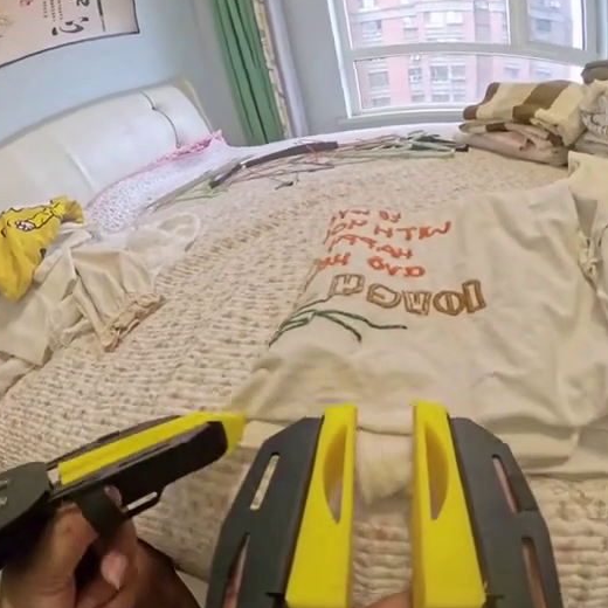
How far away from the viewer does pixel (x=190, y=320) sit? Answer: approximately 0.474 metres
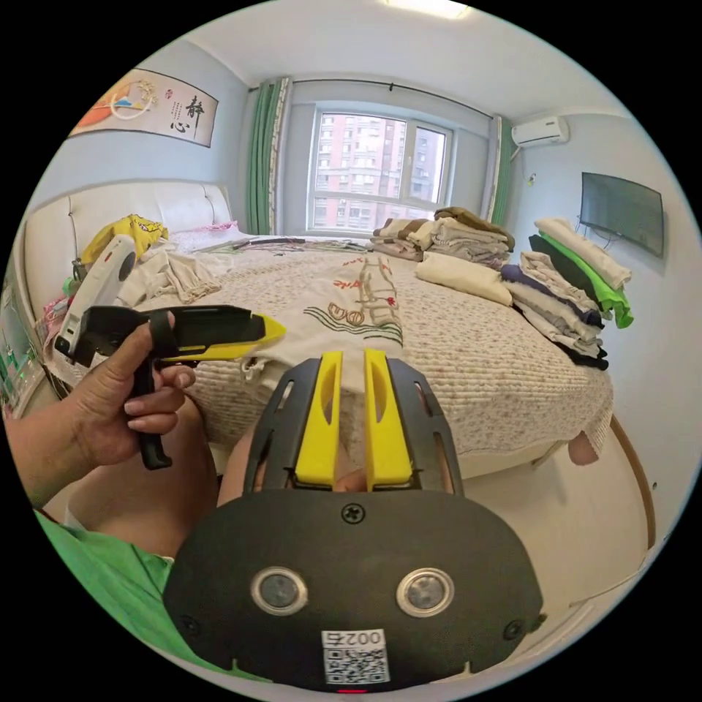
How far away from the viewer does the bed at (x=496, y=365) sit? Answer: approximately 0.326 metres
